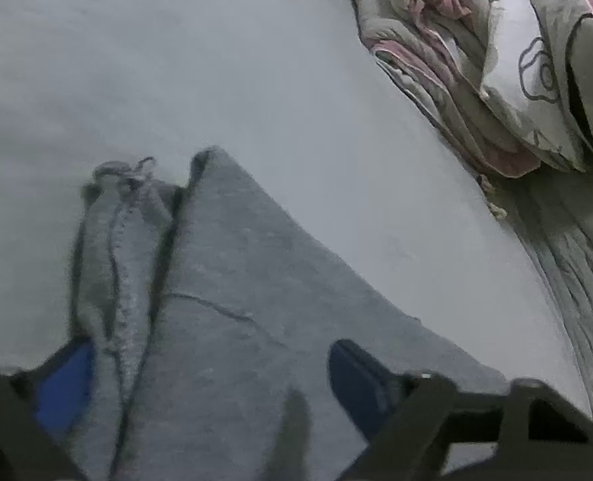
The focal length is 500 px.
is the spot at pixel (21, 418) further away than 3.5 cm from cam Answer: yes
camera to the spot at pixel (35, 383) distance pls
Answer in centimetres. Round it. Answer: 9 cm
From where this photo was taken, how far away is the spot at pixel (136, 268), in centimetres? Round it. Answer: 15 cm
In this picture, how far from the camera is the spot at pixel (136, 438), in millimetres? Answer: 117 mm
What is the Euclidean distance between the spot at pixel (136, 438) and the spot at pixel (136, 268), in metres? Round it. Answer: 0.05 m
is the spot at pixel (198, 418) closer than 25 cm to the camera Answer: yes
